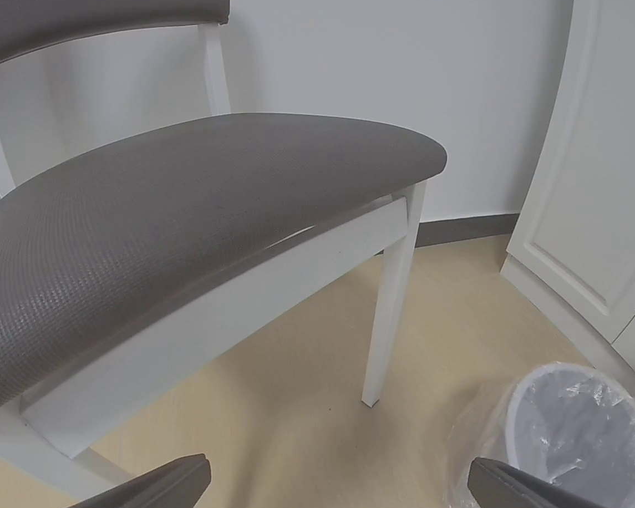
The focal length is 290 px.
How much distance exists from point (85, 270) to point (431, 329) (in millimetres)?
670

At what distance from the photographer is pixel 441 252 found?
0.919 meters

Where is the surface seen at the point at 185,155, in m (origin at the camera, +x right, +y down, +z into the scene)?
(-0.086, -0.067, 0.181)

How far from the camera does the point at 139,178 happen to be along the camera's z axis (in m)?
0.149

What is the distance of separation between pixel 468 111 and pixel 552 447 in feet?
2.705

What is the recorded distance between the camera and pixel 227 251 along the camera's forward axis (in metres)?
0.111

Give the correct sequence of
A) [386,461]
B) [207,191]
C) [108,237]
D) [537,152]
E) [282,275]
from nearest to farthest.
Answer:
[108,237]
[207,191]
[282,275]
[386,461]
[537,152]

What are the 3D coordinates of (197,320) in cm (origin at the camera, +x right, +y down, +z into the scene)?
(-6.2, 3.2, 13.7)

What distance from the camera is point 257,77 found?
1.847ft

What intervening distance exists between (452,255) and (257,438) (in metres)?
0.800

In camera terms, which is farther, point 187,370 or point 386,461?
point 386,461

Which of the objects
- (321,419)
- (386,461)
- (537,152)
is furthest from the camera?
(537,152)

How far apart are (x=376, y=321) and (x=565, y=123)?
66.9 centimetres

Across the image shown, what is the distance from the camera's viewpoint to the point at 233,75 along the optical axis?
54.6 centimetres

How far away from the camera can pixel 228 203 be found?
0.115m

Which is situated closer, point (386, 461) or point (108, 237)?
point (108, 237)

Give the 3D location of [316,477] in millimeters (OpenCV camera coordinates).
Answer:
(-5, 346, 358)

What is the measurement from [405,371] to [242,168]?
1.711ft

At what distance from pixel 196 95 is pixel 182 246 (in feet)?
1.901

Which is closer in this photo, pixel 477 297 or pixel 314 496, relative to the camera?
pixel 314 496

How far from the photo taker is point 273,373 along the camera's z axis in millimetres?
537

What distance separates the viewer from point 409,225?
281mm

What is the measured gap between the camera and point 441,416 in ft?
1.436
